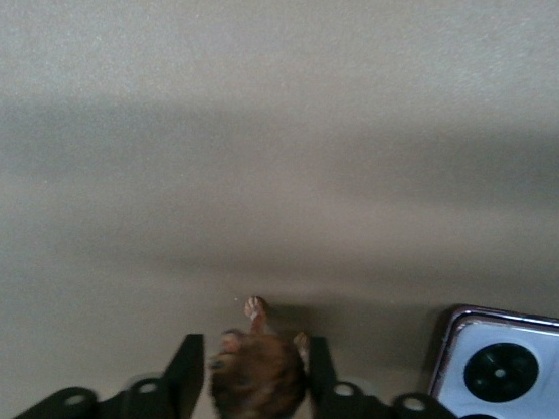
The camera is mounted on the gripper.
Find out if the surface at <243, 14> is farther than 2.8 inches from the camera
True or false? True
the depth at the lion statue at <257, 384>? Somewhere near 5 inches.
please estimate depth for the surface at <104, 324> It's about 8 inches away.
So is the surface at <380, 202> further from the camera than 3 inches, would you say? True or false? True
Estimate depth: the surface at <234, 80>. It's about 6 inches away.
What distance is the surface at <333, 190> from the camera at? It's 7 inches away.
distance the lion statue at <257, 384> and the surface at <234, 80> About 5 inches apart.
